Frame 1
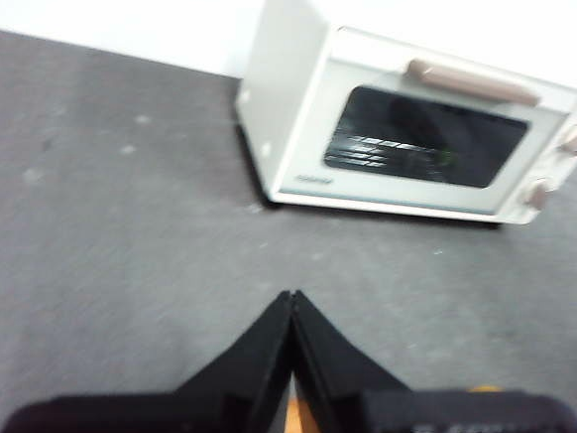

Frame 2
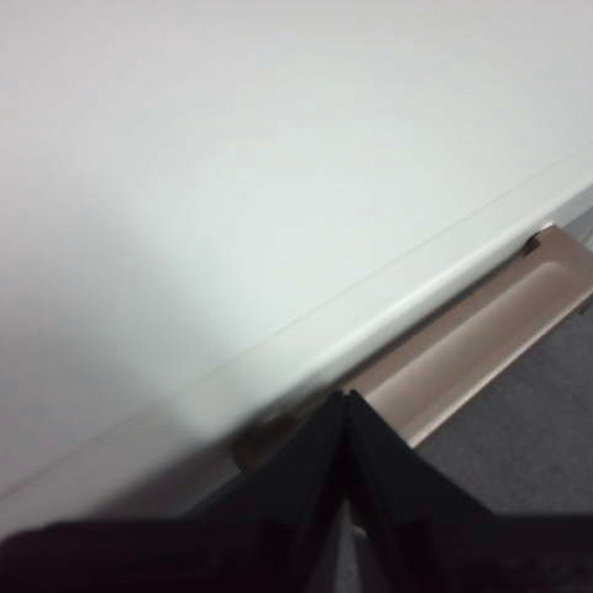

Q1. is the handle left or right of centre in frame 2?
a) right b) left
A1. a)

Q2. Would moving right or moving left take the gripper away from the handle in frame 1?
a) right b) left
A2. b)

